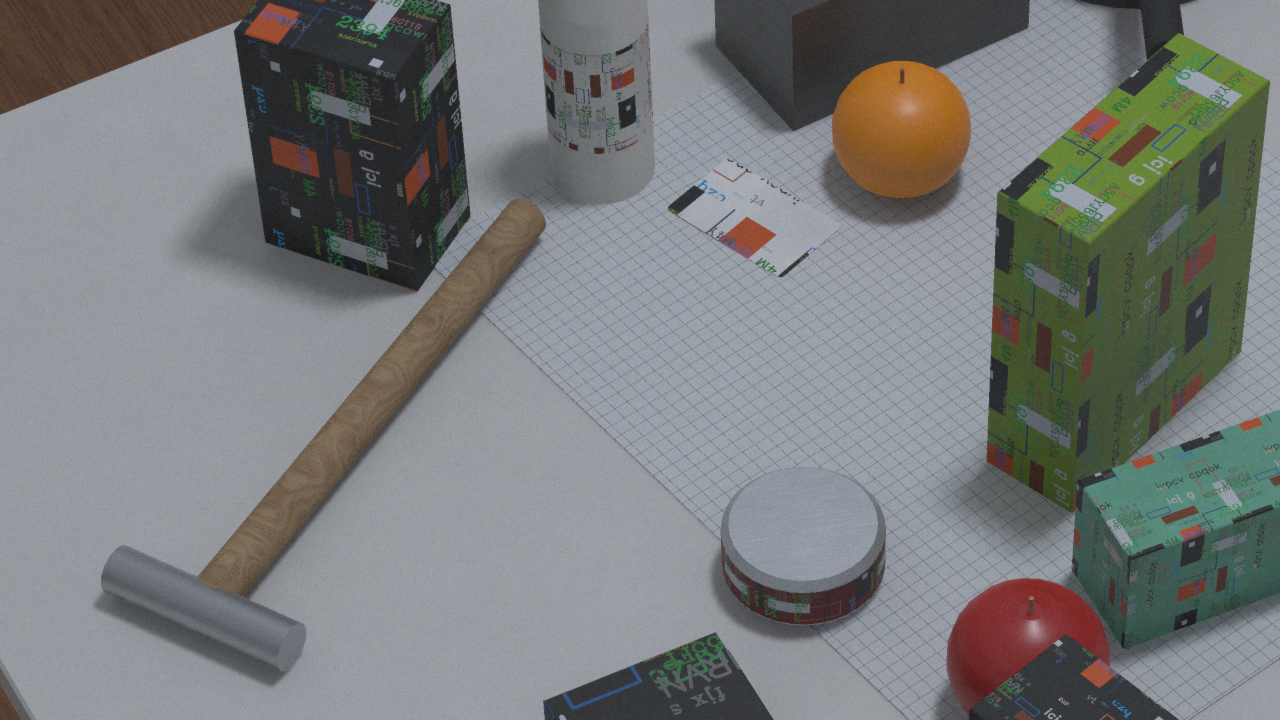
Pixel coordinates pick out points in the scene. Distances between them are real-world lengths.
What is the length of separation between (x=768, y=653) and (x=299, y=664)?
24.1cm

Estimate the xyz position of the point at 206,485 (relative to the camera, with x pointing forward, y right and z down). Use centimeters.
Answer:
(213.7, -23.2, 6.7)

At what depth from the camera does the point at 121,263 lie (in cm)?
225.4

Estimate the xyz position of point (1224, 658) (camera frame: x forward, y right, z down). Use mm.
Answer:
(2030, 297, 152)

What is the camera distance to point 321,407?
217.3 centimetres

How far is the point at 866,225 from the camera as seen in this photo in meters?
2.251

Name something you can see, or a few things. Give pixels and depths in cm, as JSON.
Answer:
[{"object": "hammer", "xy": [319, 467], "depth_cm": 210.9}, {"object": "box", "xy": [356, 131], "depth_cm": 215.4}]

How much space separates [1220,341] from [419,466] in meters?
0.435

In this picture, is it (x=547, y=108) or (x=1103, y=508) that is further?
(x=547, y=108)

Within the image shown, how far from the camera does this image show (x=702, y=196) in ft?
7.448

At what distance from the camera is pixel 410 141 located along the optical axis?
2.156m

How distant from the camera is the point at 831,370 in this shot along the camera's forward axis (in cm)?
217.6

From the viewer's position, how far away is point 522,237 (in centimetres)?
222.6

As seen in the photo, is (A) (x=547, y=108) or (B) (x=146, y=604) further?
(A) (x=547, y=108)

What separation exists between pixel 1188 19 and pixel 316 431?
1.932ft

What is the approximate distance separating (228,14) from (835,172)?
4.823 ft

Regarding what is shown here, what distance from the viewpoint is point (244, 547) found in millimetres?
2071

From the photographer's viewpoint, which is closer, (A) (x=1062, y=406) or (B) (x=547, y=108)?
(A) (x=1062, y=406)
